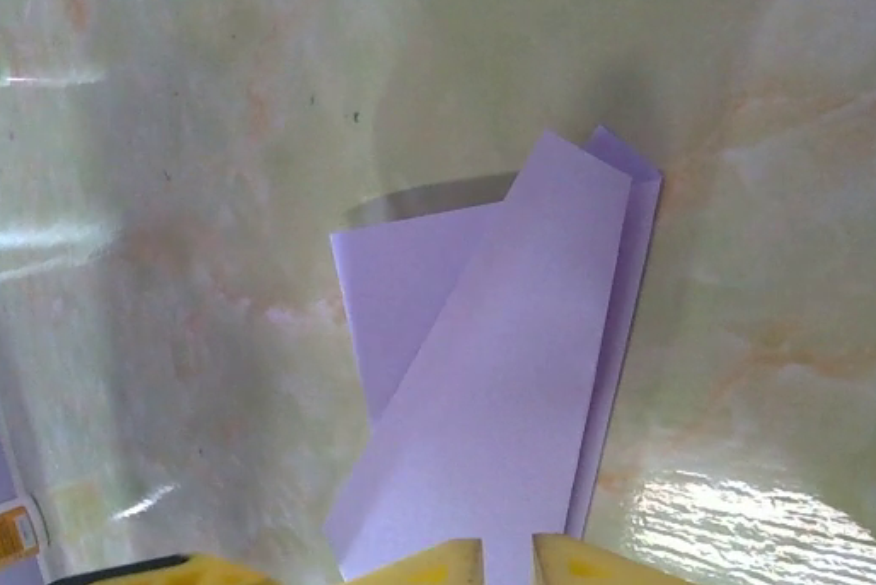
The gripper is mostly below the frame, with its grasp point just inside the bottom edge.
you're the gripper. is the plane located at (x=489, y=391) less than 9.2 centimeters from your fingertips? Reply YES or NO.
YES.
